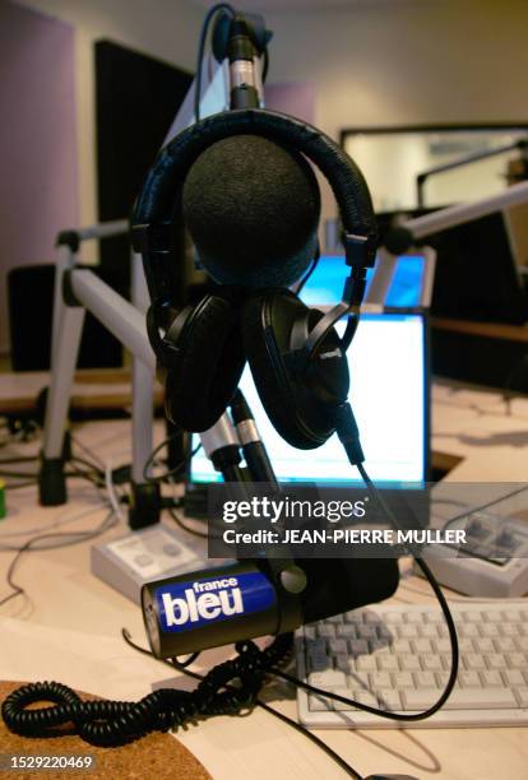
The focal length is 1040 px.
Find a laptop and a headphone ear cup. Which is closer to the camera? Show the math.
Laptop: at (370, 395), depth: about 103.3 cm
Headphone ear cup: at (281, 379), depth: about 67.4 cm
Comparison: 67.4 < 103.3
Answer: headphone ear cup
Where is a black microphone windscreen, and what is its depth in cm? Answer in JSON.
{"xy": [253, 212], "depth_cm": 65.7}
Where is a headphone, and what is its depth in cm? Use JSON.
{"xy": [251, 315], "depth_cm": 68.7}
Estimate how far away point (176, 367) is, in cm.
70.9
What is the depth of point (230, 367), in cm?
73.8
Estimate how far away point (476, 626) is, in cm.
83.4
